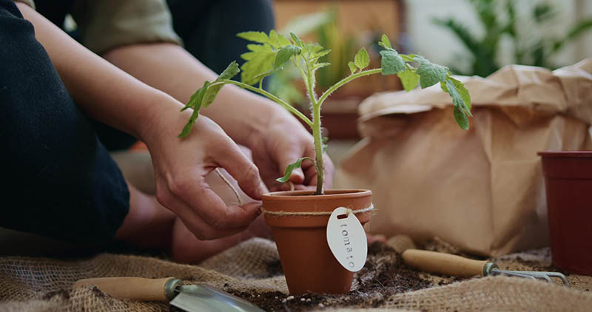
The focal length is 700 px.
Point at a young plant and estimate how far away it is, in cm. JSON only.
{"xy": [307, 68], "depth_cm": 68.9}
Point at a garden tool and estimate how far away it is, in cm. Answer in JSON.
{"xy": [468, 267], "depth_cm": 73.2}
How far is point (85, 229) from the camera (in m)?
0.806
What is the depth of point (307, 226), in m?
0.670
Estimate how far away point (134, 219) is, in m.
0.963
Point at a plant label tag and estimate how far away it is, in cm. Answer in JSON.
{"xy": [347, 239], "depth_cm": 66.6}
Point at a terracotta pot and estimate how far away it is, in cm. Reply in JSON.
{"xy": [311, 237], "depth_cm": 67.6}
